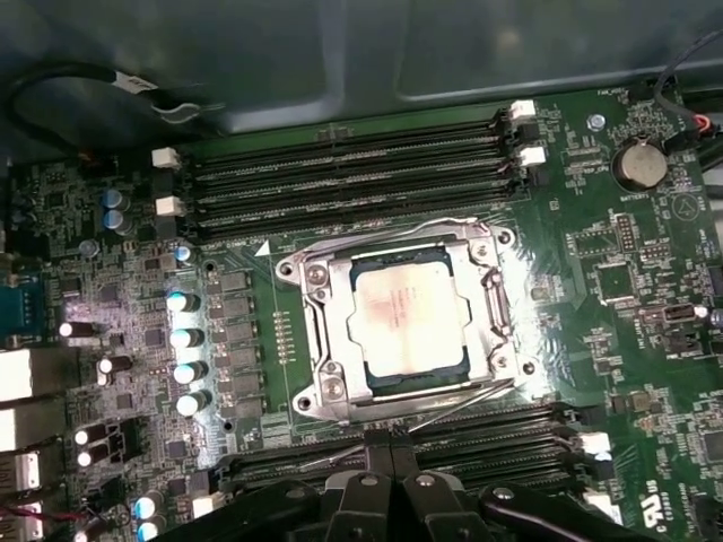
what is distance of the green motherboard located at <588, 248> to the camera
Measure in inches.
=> Maybe 8 in.
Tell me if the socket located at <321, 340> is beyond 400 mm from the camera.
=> no
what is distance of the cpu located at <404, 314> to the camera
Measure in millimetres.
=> Depth: 181 mm.
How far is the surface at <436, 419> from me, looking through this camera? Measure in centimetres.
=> Roughly 18 cm.
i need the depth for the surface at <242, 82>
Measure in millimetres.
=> Looks like 167 mm.
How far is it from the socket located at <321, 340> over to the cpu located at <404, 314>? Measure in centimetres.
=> About 4 cm, straight-line.
